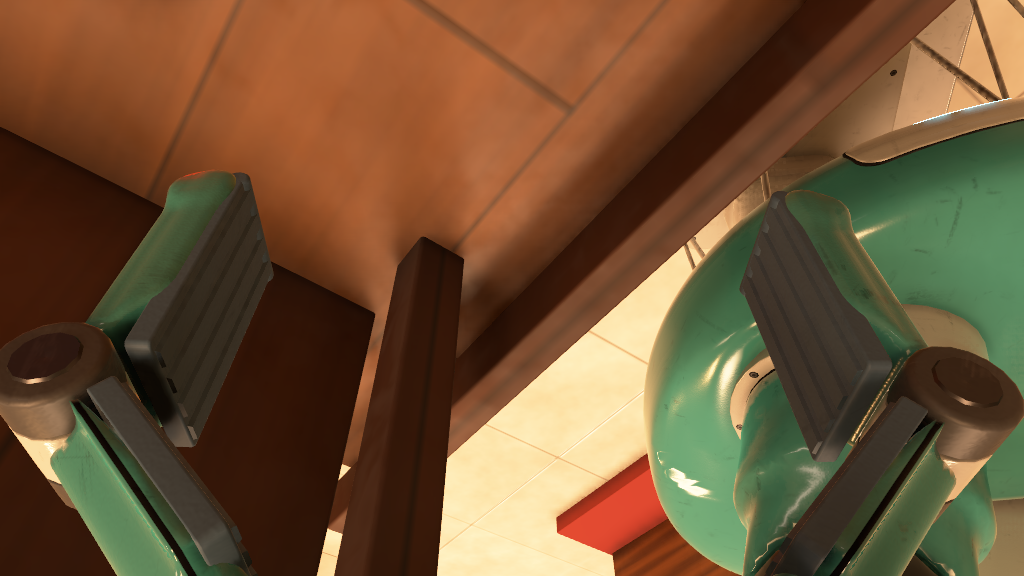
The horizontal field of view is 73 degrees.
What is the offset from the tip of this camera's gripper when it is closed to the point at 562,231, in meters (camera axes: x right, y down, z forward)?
(0.024, -0.016, 0.191)

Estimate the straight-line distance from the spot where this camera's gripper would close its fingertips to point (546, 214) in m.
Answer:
0.187

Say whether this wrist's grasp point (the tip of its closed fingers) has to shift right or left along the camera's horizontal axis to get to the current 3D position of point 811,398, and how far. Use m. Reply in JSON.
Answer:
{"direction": "right", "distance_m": 0.049}

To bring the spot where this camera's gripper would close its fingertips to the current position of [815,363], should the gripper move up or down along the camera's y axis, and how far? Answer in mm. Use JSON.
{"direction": "down", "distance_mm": 23}

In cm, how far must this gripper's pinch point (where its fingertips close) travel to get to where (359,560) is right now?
12.6

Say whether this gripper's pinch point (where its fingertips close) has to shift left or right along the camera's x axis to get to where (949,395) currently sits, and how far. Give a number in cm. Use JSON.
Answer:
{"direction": "right", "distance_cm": 5.8}

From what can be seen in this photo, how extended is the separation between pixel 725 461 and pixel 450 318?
316mm

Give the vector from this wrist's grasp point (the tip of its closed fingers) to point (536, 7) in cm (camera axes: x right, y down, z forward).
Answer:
(0.9, -9.5, 12.5)

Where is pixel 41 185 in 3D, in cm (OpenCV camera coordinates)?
(-19.5, -4.3, 28.6)

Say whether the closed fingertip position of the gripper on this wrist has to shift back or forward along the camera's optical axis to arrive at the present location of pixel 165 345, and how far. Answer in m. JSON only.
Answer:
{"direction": "back", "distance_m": 0.039}

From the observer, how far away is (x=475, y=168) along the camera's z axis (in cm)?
30.5

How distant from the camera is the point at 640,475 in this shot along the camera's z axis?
1776 mm

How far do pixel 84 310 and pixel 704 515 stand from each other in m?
0.487

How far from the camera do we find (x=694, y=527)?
59.4cm

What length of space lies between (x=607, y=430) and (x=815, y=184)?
1.371m

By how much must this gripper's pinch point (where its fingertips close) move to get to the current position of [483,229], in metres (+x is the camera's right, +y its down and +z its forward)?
(-0.013, -0.017, 0.191)

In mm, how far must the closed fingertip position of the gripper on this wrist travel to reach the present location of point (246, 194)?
49

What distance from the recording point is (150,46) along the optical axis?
27.0 centimetres

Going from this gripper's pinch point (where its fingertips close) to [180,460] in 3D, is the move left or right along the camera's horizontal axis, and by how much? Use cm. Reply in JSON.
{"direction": "left", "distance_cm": 3.9}

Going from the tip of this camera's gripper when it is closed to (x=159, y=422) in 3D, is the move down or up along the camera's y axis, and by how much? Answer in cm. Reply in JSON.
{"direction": "down", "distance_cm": 3.3}
